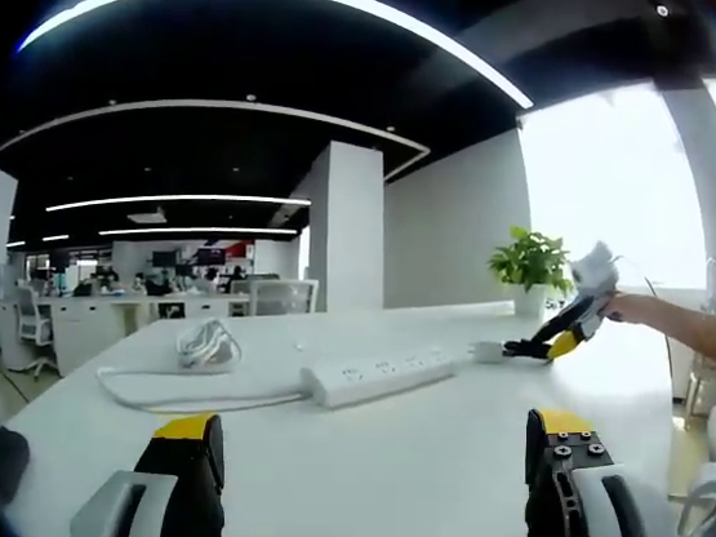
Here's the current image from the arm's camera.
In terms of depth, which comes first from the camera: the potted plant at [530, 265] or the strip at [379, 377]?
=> strip
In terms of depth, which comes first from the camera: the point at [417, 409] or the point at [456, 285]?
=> point at [417, 409]
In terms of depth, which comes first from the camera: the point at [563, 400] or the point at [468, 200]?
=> point at [563, 400]
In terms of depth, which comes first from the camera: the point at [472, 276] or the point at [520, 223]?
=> point at [520, 223]
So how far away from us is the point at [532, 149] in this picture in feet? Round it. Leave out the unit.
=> 7
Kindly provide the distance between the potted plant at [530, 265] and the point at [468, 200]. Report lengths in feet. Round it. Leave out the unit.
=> 7
